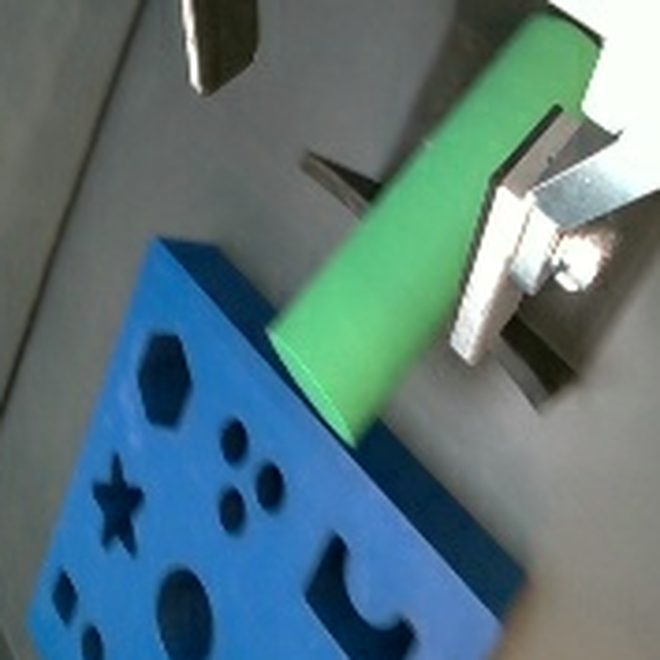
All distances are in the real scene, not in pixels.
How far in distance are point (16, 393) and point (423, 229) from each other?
0.406 metres

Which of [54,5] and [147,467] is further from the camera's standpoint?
[54,5]

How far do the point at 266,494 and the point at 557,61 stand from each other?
197mm

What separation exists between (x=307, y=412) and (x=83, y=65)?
264 millimetres

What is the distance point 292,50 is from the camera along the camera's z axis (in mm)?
335

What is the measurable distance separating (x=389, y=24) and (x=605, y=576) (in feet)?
0.731

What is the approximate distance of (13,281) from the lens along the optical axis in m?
0.443

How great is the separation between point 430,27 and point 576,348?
0.138m

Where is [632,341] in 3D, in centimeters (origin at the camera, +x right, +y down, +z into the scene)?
(12.7, 0.3, 25.2)

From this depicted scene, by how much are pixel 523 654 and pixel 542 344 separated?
11.0 centimetres

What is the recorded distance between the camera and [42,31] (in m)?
0.382

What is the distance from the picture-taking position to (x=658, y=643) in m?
0.250

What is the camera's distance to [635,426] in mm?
252

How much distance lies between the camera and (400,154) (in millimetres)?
295

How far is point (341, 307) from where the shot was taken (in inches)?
7.89

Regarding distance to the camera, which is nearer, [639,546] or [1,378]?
[639,546]

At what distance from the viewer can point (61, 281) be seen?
44.4cm

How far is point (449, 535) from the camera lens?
0.262 meters

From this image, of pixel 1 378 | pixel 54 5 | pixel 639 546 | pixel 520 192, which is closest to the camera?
pixel 520 192

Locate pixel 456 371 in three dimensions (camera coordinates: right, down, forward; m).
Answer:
(0.062, 0.015, 0.290)

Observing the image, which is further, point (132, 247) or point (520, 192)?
point (132, 247)

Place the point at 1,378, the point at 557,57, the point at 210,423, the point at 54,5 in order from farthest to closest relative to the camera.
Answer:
the point at 1,378
the point at 54,5
the point at 210,423
the point at 557,57

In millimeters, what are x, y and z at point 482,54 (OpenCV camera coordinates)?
(72, -98, 274)
